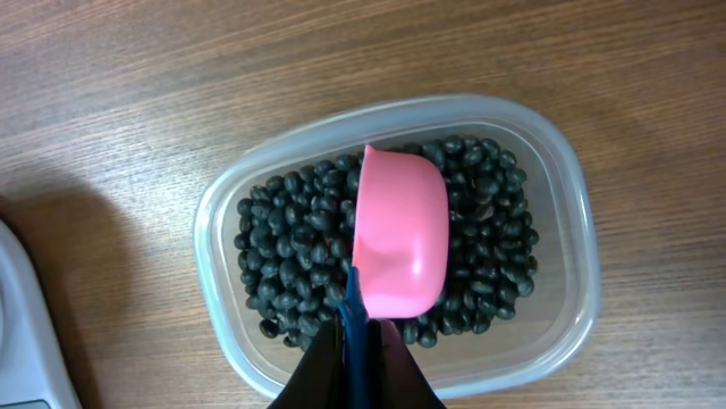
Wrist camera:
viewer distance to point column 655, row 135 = 19 cm
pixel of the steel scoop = no steel scoop in view
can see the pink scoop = yep
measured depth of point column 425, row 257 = 14 cm
